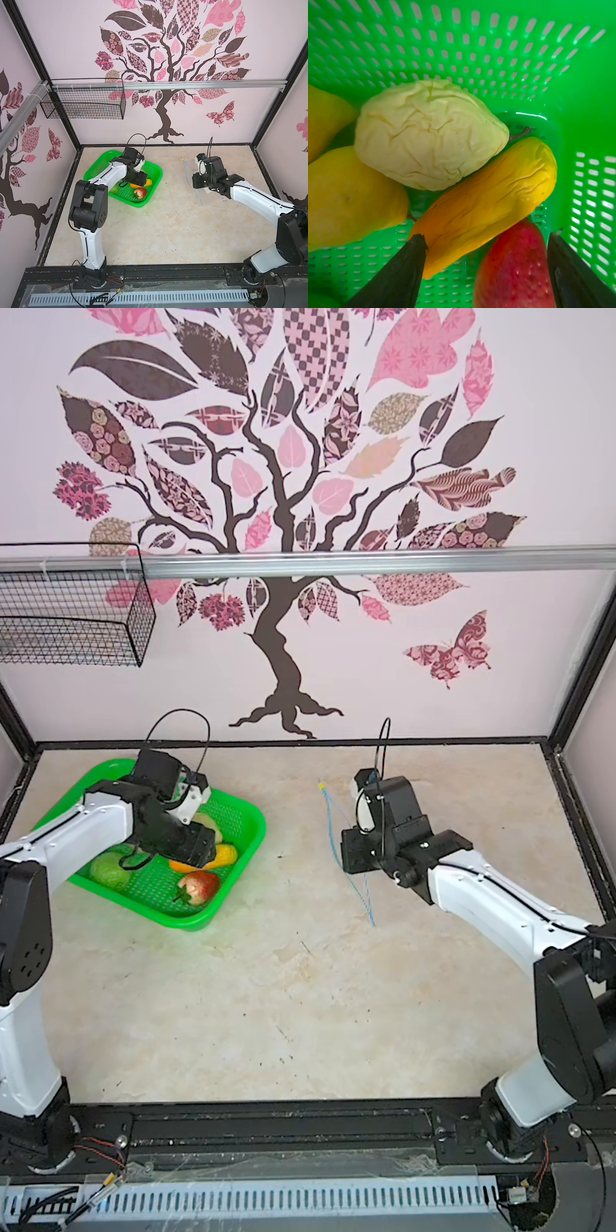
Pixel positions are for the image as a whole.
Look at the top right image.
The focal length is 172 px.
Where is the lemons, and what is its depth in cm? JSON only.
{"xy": [341, 195], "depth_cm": 9.2}
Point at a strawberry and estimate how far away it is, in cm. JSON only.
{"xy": [513, 266], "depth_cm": 11.9}
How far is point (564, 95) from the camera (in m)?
0.119
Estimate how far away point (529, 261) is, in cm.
12.1
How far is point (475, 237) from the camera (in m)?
0.108
